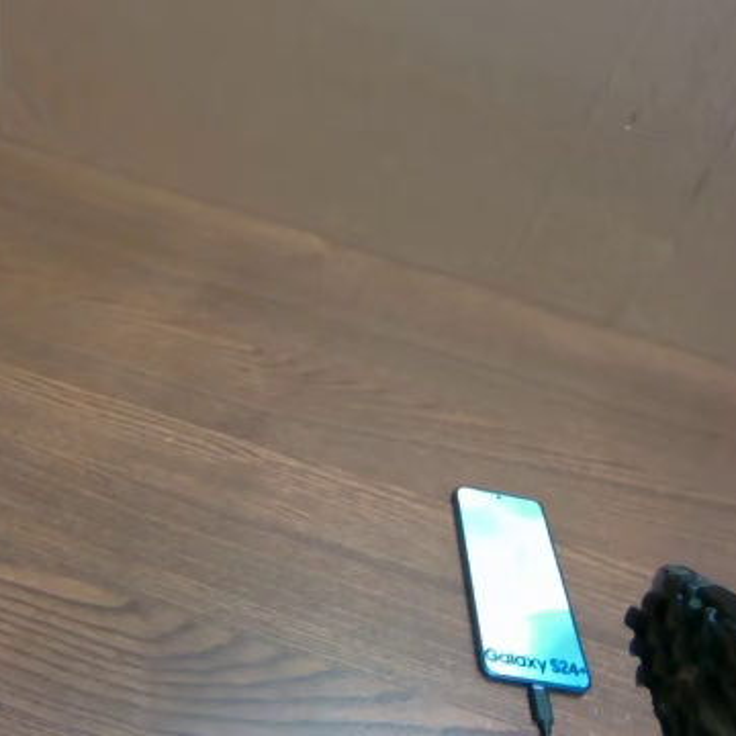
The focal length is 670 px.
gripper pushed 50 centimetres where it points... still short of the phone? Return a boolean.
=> False
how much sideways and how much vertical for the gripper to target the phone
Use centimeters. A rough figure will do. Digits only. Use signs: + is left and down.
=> (-17, +29)
